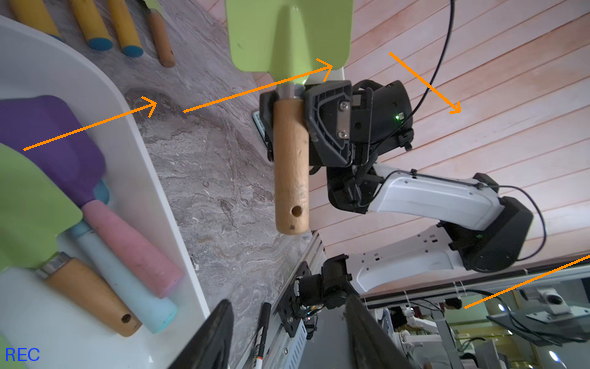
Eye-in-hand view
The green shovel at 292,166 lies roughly 0.07 meters from the fingertips.
